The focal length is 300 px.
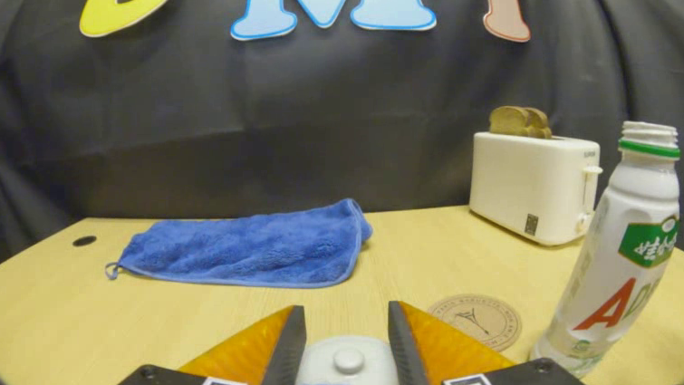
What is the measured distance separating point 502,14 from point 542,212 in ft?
1.67

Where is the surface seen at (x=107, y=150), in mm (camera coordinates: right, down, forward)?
(-538, -101, 488)

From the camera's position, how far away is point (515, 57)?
0.49 metres

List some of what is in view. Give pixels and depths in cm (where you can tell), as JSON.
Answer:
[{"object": "white water bottle", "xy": [621, 259]}, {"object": "wooden table", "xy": [59, 322]}, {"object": "round brown coaster", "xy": [476, 321], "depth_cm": 22.9}, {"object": "blue cloth", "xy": [249, 245], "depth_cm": 37.2}, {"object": "white toaster", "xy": [534, 187], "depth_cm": 35.4}]

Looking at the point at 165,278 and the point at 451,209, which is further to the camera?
the point at 451,209

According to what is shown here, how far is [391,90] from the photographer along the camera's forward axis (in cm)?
50.1

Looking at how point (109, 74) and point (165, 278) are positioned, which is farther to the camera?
point (109, 74)

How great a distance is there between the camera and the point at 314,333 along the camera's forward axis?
0.24 meters

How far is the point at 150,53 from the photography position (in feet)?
1.45

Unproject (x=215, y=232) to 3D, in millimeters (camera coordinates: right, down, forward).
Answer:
(-196, 72, 411)

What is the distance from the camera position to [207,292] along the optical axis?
1.012ft

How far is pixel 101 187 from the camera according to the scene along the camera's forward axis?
0.52 metres

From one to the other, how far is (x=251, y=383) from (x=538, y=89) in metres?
0.74

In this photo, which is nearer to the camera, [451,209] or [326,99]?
[326,99]

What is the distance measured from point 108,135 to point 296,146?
0.45 meters

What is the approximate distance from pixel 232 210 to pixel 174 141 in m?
0.20

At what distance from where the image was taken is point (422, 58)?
1.588ft

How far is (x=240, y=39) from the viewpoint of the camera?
0.46 m
